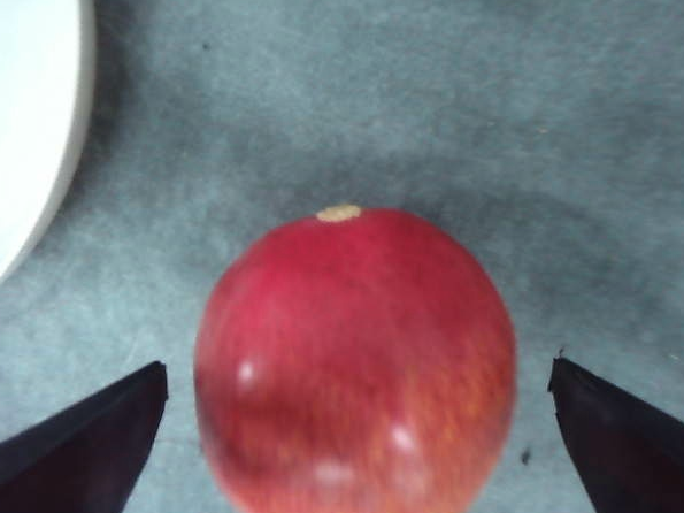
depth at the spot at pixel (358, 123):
0.160 meters
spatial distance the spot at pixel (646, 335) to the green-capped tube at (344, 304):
Green-capped tube not visible
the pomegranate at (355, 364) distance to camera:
0.093 meters
